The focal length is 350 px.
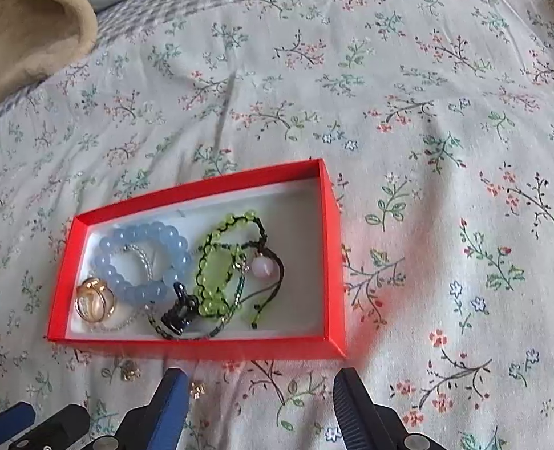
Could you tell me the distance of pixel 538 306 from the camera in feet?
0.535

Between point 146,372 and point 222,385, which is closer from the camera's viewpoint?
point 222,385

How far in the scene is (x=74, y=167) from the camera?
1.159ft

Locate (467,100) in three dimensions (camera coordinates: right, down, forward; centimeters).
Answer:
(15.8, -11.1, 25.2)

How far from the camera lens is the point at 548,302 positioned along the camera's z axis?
0.532ft

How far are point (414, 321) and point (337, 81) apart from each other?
0.237m

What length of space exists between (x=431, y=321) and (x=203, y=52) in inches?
14.45

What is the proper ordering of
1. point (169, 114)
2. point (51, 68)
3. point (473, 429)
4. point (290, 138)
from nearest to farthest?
point (473, 429) → point (290, 138) → point (169, 114) → point (51, 68)

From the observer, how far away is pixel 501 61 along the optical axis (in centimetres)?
29.1

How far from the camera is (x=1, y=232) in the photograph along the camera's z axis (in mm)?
336

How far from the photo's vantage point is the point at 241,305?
0.554 feet

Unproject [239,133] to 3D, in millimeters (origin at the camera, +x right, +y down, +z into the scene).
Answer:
(-31, -78, 289)

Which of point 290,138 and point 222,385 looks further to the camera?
point 290,138

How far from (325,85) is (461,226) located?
0.614 ft

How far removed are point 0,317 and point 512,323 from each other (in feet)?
1.435

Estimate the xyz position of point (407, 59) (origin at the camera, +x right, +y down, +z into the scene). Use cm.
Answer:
(13.4, -17.9, 32.2)

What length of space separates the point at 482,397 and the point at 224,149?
0.253m

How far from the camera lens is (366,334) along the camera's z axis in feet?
0.597

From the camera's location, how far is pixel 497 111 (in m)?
0.237

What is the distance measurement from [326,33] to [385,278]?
283 mm

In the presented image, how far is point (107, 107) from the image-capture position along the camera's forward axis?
0.412 metres

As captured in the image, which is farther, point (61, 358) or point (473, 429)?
point (61, 358)

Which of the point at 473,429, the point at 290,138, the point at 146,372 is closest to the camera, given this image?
the point at 473,429
